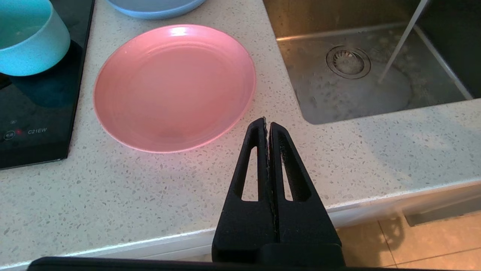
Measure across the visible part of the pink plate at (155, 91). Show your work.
Real size: about 20.5 cm
Endpoints: (93, 100), (256, 77)
Size in the image = sqrt((256 - 93)^2 + (100 - 77)^2) = 165 px
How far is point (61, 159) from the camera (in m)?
0.292
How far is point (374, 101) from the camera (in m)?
0.579
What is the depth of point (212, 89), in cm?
33.6
